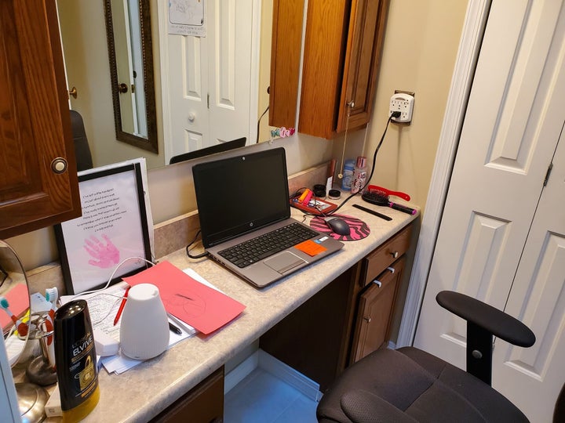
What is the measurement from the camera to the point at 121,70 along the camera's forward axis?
104 cm

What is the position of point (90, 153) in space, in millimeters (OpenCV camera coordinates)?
(-486, -146, 1021)

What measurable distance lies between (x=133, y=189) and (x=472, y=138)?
1259mm

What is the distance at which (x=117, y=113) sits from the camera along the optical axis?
1062 mm

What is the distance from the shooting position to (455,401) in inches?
44.6

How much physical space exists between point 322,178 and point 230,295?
962 mm

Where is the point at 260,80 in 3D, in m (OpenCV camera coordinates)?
(-0.08, -0.49, 1.49)

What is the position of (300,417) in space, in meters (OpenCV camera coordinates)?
(0.08, 0.89, 1.74)

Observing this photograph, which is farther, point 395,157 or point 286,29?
point 395,157

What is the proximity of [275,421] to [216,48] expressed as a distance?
149 cm

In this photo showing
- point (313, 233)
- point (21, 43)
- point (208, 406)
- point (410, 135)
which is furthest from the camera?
point (410, 135)

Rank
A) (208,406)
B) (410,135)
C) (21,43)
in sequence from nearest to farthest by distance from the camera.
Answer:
(21,43) → (208,406) → (410,135)

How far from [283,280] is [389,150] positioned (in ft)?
2.94

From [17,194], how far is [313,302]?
123 cm

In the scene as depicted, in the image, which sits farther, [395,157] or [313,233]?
[395,157]

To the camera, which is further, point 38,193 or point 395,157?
point 395,157

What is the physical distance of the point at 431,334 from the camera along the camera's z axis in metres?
1.91

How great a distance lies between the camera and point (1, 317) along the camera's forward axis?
0.63 metres

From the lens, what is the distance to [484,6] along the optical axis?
4.63 feet

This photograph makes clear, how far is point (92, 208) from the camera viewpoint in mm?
1048

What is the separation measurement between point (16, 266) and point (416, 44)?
1.55 meters

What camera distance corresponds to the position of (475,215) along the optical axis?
5.43ft

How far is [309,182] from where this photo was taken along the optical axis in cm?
183
